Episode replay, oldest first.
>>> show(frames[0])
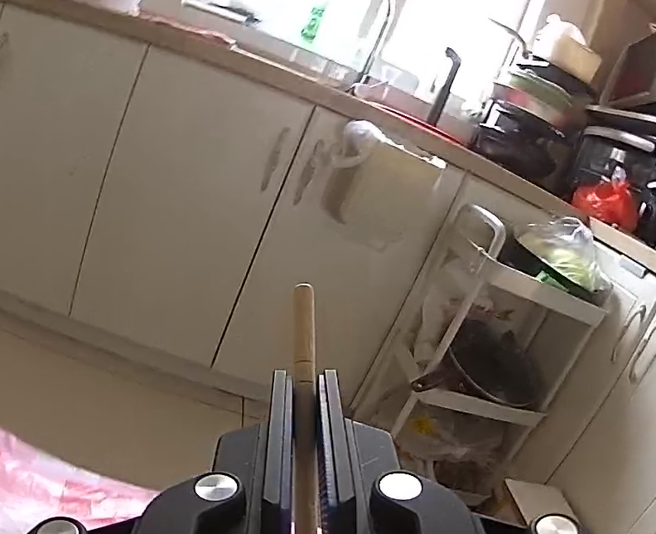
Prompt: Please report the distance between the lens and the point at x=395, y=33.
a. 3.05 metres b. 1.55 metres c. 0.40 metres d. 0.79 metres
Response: b.

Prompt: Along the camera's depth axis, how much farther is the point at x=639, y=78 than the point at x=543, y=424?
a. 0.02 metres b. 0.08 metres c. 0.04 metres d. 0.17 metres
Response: d.

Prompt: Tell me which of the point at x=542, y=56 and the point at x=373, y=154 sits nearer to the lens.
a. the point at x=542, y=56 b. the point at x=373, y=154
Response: b.

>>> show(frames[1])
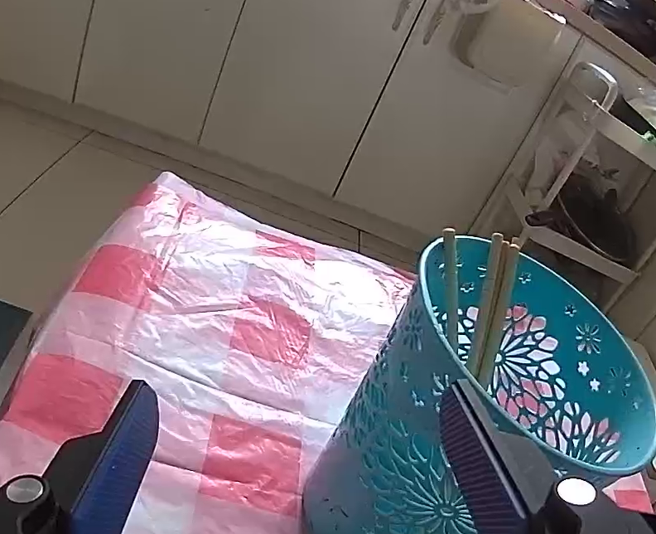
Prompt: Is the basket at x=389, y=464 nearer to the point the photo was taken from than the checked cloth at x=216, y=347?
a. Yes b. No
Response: a.

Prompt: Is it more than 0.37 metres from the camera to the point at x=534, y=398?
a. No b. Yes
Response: a.

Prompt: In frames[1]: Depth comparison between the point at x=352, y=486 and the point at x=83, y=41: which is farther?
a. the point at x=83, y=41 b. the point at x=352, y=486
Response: a.

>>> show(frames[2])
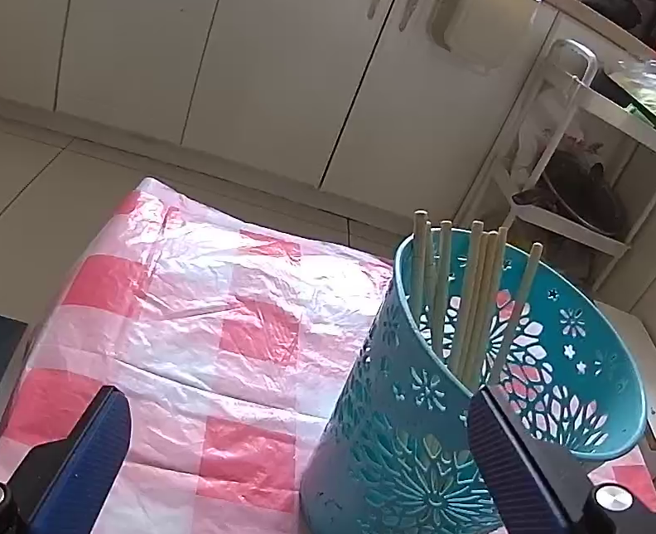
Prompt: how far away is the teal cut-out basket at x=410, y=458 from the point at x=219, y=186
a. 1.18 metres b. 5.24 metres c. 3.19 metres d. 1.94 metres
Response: a.

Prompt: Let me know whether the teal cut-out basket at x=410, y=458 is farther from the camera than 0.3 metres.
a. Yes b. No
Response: b.

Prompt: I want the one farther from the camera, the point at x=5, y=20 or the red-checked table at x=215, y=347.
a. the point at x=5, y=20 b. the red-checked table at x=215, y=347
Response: a.

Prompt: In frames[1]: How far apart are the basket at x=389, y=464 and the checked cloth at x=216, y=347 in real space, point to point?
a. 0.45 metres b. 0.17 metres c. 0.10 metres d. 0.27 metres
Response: b.

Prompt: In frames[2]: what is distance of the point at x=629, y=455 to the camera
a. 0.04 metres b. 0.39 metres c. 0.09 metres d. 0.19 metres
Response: b.

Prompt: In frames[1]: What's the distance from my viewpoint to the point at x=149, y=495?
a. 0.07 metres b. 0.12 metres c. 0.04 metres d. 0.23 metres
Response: d.

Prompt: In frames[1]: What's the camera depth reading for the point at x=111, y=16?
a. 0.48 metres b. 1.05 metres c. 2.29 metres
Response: b.

